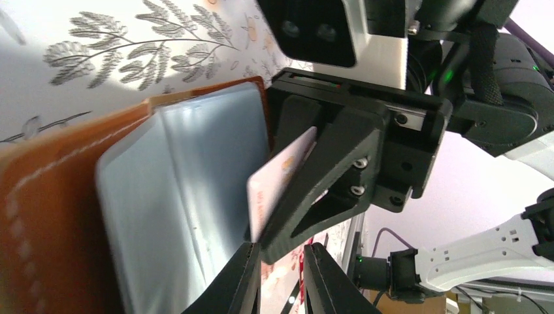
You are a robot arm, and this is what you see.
**Question:** Which side of centre would the card holder at x=59, y=222 appear on in a copy of this photo wrongly mirrored left-to-right twice, right or left?
**Answer:** Left.

**Question:** Reading this image like a line of English text, which would you reach first, the pale inner pocket at x=176, y=183 or the held card at x=277, y=173?
**Answer:** The pale inner pocket.

**Question:** Measuring sideways from the card holder at x=59, y=222, which edge of the frame, right or left, could a ruler reach only in the longest distance?
**Answer:** Right.

**Question:** Suppose a sheet of paper hides the photo's right half. Would most of the pale inner pocket at x=176, y=183 be hidden?
**Answer:** No.

